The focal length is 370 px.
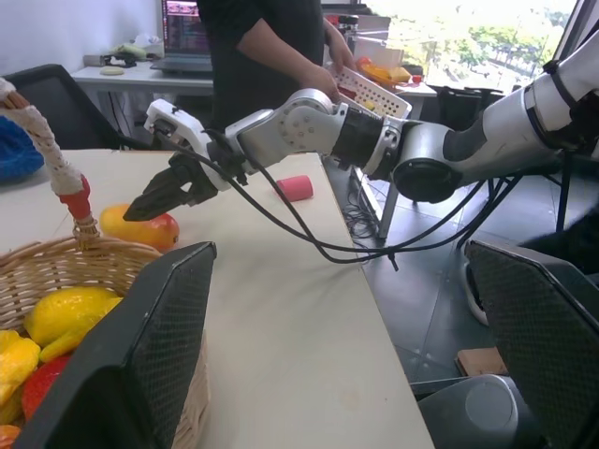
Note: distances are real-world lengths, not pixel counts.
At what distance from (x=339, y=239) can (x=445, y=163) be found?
0.177m

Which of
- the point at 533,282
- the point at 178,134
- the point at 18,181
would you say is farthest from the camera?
the point at 18,181

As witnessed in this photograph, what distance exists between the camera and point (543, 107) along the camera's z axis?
0.995 feet

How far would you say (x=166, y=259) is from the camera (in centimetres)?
8.1

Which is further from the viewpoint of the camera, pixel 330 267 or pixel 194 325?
pixel 330 267

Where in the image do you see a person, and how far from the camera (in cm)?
(263, 48), 87.8 cm

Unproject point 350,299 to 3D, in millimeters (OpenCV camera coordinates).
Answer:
(55, 80, 401)

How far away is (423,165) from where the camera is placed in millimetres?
360

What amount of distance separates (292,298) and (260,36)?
716mm

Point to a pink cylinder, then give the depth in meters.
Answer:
(297, 187), 0.585 meters

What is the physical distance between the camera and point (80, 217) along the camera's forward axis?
0.303m

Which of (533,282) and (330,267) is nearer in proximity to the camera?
(533,282)

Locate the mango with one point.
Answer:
[141,227]

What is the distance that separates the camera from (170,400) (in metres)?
0.068

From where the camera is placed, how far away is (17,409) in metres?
0.262

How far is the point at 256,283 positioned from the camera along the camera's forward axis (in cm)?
40.9

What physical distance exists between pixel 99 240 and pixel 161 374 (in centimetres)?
28.9

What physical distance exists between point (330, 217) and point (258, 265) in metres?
0.150

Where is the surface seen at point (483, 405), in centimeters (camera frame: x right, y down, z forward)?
(19.3, 18.9, 38.4)

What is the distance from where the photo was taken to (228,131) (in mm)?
394
